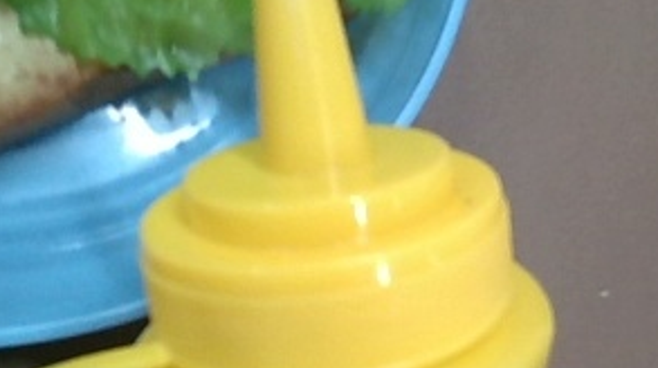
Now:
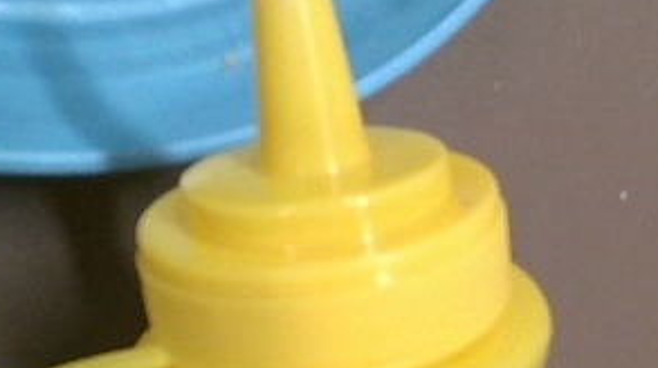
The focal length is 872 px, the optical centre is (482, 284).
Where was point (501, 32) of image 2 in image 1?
hidden
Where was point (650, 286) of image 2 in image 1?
out of view
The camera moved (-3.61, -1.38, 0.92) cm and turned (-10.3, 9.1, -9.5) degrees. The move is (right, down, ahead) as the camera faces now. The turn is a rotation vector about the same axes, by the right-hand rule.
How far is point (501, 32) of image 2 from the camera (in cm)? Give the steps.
Match in image 1: hidden, so can't triangulate
Depth by eye ≈ 18.8 cm
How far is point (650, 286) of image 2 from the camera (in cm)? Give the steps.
Match in image 1: out of view, so can't triangulate
Depth by eye ≈ 22.6 cm
